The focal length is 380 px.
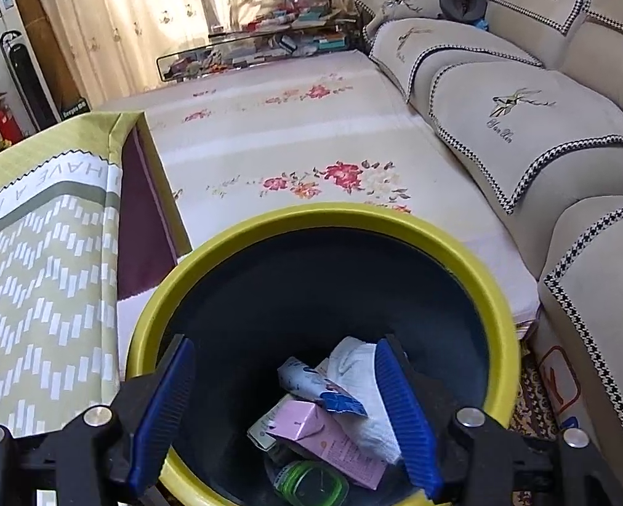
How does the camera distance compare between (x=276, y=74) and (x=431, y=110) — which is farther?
(x=276, y=74)

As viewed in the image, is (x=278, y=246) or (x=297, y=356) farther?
(x=297, y=356)

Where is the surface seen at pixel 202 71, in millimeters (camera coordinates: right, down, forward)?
(-713, -1218, 2251)

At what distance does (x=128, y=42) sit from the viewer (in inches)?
88.54

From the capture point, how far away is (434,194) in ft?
3.500

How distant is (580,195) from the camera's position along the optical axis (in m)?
0.631

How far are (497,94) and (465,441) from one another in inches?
41.40

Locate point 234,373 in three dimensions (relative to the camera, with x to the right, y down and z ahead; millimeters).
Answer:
(-69, 110, 328)

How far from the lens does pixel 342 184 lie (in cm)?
114.5

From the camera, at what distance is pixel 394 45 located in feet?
4.782

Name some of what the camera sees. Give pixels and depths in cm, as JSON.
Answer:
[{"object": "pink carton", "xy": [330, 441], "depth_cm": 31.1}, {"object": "green-capped bottle", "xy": [311, 487], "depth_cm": 30.8}, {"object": "white wrapper", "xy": [363, 386], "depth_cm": 31.1}]

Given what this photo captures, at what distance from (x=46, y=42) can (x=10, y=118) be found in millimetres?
679

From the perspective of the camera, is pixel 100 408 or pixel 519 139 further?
pixel 519 139

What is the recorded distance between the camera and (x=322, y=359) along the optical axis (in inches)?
14.63

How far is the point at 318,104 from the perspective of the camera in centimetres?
158.7

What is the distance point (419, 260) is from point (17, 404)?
27.8cm

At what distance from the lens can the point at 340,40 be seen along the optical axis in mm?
2136

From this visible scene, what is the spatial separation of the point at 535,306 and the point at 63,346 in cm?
86.4
